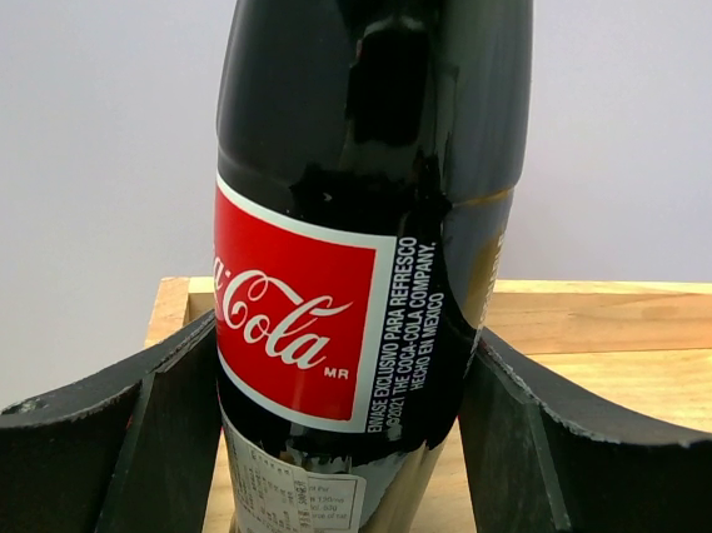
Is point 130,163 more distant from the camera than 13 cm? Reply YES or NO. YES
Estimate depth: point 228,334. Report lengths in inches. The camera is 4 in from point 228,334.
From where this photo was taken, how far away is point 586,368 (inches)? Maybe 13 in.
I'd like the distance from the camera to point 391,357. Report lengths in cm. I'd say 9 cm.
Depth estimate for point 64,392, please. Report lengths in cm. Close to 9 cm.
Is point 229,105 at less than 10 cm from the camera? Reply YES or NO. YES
